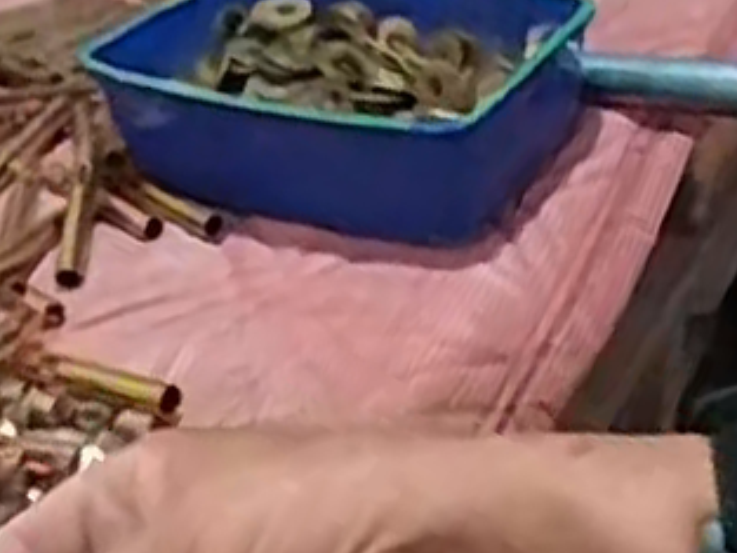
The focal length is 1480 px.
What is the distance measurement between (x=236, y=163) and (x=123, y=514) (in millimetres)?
303

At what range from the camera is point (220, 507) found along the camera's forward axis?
1.157ft

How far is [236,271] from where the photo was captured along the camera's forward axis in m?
0.633

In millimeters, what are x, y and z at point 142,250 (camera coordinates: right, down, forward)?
(-96, -11, 645)

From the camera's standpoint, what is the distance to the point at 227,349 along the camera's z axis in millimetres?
574

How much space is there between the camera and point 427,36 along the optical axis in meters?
0.715

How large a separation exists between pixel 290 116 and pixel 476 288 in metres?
0.105

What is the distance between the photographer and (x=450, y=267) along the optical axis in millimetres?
604

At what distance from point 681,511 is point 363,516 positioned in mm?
74

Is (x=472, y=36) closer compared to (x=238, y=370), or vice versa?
(x=238, y=370)

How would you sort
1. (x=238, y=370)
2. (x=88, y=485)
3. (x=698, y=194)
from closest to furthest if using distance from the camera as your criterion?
(x=88, y=485)
(x=238, y=370)
(x=698, y=194)

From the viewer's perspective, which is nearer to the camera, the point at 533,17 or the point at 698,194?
the point at 533,17

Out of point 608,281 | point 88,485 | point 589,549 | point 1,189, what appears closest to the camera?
point 589,549

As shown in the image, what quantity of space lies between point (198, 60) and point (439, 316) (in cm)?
23.6

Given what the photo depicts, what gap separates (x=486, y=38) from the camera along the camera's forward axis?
2.286 feet

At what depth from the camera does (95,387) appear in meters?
0.553

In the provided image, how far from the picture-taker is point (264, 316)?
597 millimetres

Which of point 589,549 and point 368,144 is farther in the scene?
point 368,144

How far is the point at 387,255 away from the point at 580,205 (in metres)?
0.088

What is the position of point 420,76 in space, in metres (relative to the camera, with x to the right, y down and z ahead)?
(0.024, -0.094, 0.695)

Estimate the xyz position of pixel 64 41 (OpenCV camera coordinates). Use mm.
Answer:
(-164, -128, 825)

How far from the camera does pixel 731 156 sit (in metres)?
0.906

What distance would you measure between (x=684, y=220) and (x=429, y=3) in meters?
0.222
